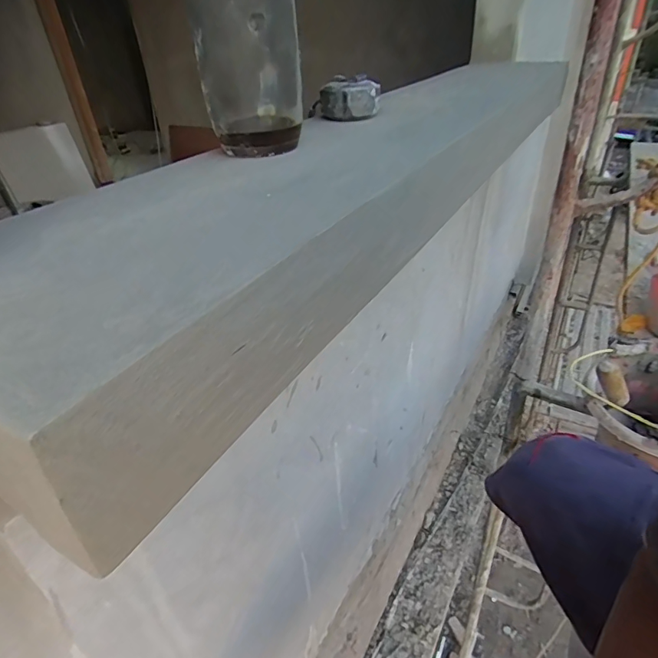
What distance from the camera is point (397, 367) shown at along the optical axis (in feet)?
2.390

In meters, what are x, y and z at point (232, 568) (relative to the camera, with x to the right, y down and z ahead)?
(-0.097, 0.242, 0.442)

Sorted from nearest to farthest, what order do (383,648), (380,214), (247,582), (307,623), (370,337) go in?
(380,214) < (247,582) < (370,337) < (307,623) < (383,648)

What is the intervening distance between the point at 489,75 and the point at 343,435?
28.62 inches

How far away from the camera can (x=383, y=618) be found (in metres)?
1.100

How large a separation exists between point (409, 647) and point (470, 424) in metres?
0.744

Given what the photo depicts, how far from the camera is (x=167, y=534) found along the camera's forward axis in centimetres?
34.6

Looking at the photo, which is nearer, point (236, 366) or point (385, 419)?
point (236, 366)

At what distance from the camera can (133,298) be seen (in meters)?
0.176

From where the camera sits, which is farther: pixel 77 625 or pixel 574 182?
pixel 574 182

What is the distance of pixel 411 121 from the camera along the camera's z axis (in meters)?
0.623

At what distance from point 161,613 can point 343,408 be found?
303 millimetres

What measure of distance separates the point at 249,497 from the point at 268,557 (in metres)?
0.129

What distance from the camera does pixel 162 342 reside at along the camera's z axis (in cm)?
15.3

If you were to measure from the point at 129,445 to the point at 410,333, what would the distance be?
2.056 ft

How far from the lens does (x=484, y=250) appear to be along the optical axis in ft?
3.593

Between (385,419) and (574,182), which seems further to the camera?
(574,182)

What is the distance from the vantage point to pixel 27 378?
139 mm

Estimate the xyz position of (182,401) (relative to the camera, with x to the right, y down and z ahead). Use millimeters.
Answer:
(-57, 28, 168)

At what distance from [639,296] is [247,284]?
1.516 meters

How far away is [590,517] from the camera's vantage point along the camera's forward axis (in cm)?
44.8

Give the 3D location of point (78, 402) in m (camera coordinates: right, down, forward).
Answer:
(-0.075, 0.022, 0.131)

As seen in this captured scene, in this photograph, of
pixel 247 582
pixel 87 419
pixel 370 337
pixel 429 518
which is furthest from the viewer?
pixel 429 518
